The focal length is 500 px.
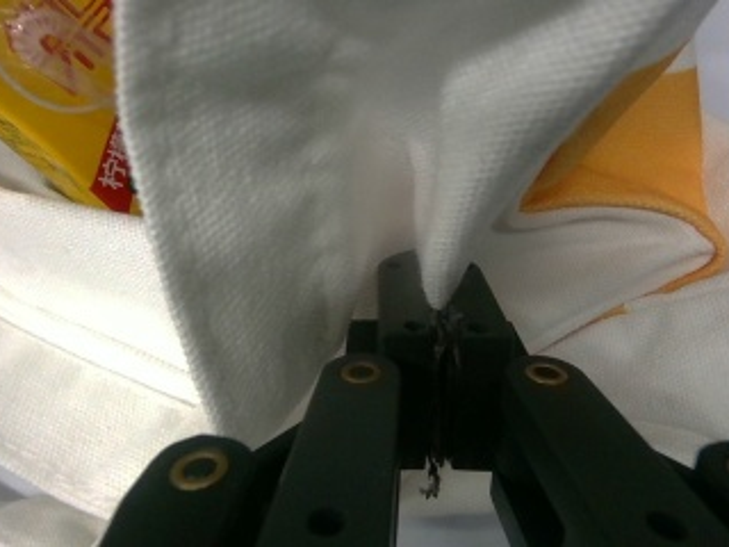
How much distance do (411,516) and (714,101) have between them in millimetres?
179

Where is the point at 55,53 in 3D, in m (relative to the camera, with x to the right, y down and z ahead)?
(-0.061, -0.044, 0.099)

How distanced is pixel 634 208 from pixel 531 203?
3.1 centimetres

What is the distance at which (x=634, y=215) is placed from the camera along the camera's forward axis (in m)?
0.132

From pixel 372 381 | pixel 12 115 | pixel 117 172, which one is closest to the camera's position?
pixel 372 381

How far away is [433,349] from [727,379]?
73mm

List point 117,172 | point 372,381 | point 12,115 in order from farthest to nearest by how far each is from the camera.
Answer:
point 117,172 → point 12,115 → point 372,381

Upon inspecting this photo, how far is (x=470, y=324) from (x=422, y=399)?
0.047 feet

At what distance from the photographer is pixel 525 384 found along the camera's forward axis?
2.66 inches

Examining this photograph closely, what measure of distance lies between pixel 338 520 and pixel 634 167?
0.130 meters

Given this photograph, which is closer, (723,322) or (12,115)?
(12,115)

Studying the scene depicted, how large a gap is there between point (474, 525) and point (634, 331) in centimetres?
6.0

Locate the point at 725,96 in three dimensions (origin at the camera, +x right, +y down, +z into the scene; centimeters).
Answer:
(13.3, -6.5, 17.7)

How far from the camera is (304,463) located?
0.055m

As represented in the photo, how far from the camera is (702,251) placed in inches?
5.11

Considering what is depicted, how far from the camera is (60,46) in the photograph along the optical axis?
0.325ft

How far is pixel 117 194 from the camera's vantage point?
11.7 centimetres

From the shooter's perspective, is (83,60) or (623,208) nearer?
(83,60)

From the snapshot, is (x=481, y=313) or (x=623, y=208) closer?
(x=481, y=313)

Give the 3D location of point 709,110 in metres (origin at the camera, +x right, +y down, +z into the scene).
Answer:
(0.126, -0.059, 0.176)

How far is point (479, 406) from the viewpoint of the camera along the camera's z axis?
0.077 m

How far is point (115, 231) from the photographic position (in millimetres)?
105

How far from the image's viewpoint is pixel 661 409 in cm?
10.4
